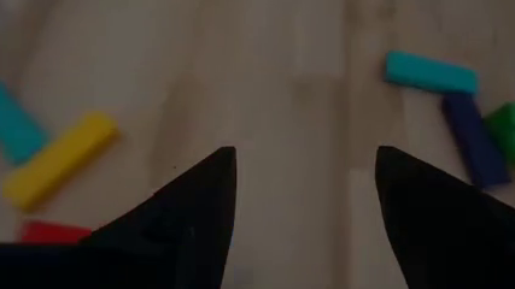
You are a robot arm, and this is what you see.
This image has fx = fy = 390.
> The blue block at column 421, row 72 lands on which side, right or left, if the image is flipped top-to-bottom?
Right.
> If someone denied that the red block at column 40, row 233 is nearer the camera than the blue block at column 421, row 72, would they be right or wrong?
Wrong.
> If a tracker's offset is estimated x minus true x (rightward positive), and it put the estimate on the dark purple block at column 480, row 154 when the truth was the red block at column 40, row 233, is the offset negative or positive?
Positive.
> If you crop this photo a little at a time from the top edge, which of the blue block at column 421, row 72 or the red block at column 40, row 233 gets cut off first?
The blue block.
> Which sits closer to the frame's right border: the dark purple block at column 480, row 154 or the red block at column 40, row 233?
The dark purple block.
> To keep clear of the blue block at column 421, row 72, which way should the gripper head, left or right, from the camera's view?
Left.
